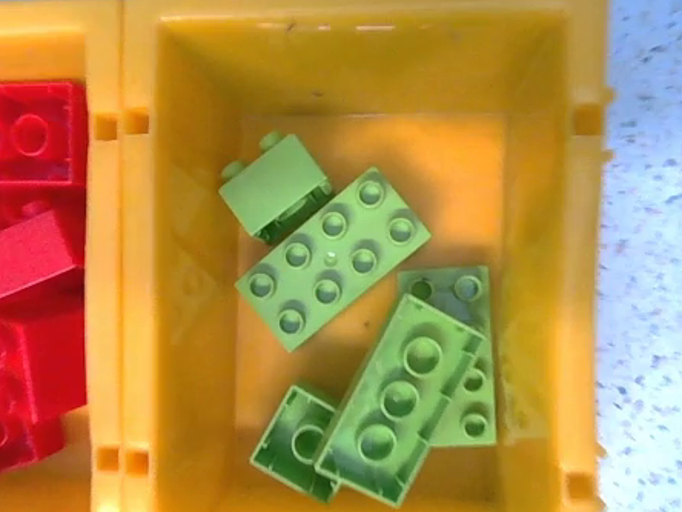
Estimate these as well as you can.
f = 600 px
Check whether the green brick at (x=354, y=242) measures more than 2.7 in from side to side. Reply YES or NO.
NO
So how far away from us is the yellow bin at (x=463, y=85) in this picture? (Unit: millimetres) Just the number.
188
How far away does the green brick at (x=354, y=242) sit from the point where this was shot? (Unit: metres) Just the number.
0.204
